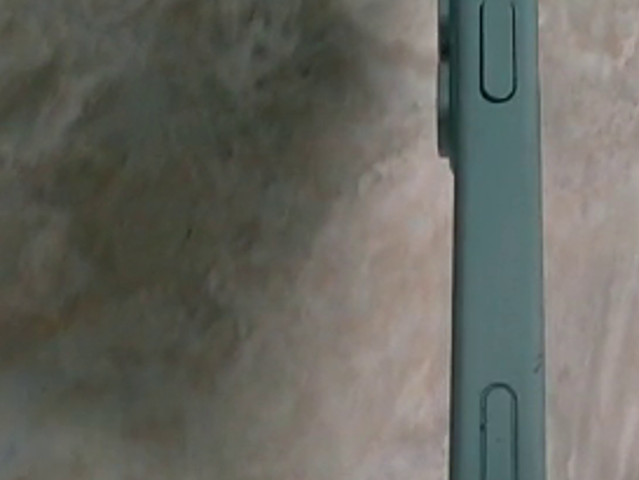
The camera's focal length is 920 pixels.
Of point (167, 317) and point (616, 132), nearest the camera position is point (167, 317).
Of point (591, 279) and point (40, 174), the more distant from the viewpoint is point (591, 279).
The camera sees point (562, 48) at a depth of 0.24 m.
